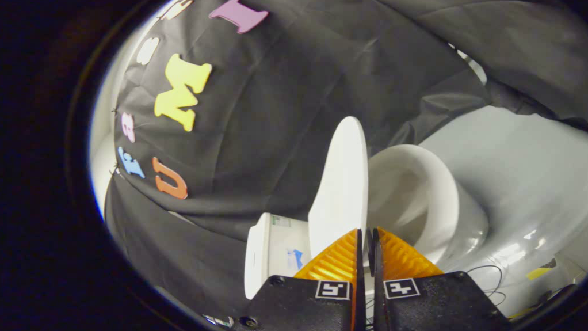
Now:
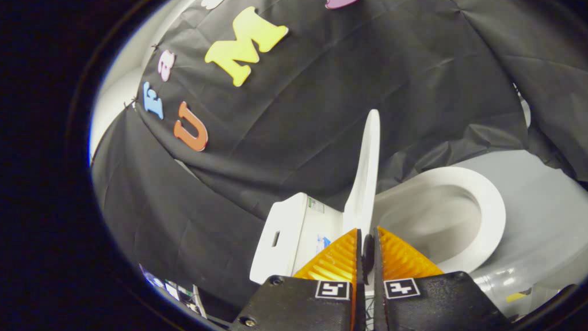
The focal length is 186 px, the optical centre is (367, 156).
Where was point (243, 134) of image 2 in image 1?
[213, 172]
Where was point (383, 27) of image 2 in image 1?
[294, 33]
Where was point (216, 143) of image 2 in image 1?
[194, 187]
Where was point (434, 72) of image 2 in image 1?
[361, 58]
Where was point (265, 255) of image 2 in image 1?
[250, 275]
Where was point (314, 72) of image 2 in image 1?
[248, 97]
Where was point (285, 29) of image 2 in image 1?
[208, 66]
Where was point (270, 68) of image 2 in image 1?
[209, 105]
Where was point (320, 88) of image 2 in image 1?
[259, 110]
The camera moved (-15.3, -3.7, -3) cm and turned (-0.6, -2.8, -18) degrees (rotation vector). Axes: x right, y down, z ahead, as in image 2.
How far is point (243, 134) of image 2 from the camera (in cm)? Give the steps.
Match in image 1: (213, 172)
Lens distortion: too large to triangulate
Depth by eye ~ 90.6 cm
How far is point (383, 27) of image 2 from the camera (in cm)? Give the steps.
Match in image 1: (294, 33)
Lens distortion: too large to triangulate
Depth by eye ~ 61.9 cm
